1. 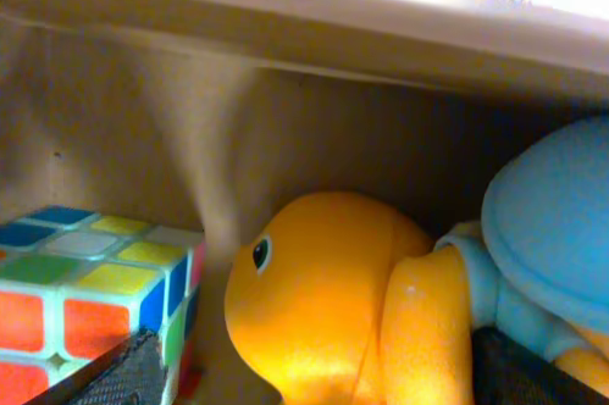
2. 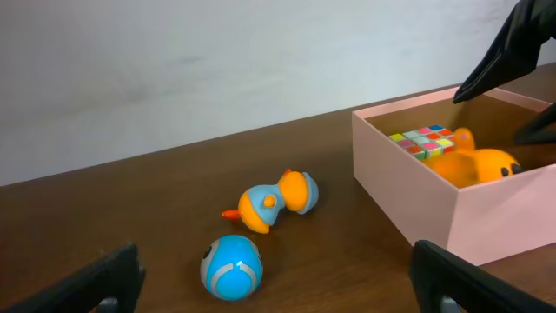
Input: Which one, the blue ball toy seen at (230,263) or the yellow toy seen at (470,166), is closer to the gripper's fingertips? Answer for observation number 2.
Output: The blue ball toy
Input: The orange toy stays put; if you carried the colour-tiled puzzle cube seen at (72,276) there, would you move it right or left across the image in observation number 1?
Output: Right
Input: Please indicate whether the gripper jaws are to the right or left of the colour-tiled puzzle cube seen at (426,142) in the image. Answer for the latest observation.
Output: Left
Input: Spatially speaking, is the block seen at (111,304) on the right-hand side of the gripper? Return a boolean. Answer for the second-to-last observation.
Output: False
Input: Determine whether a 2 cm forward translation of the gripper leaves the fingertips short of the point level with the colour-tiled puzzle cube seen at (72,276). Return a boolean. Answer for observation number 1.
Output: False
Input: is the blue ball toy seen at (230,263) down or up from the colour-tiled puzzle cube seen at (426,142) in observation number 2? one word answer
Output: Down
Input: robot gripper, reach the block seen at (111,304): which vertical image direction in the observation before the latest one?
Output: Up
